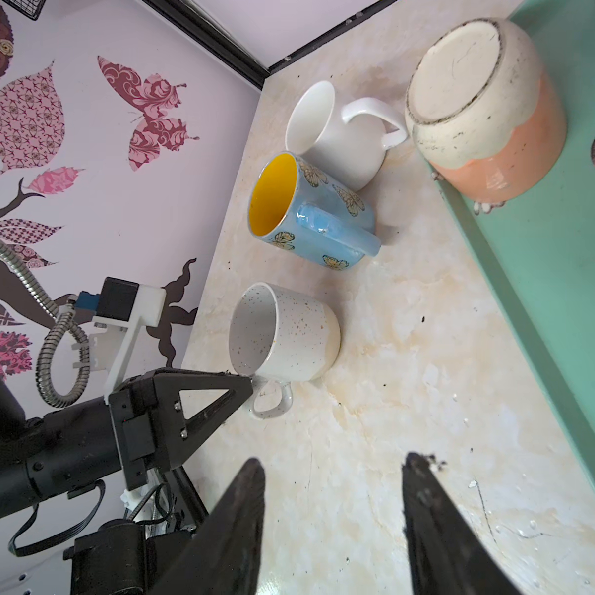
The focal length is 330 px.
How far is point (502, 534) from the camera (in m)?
0.223
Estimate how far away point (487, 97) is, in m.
0.197
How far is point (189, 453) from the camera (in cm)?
25.9
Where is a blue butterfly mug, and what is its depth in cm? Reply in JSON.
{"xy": [309, 215], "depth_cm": 28.8}
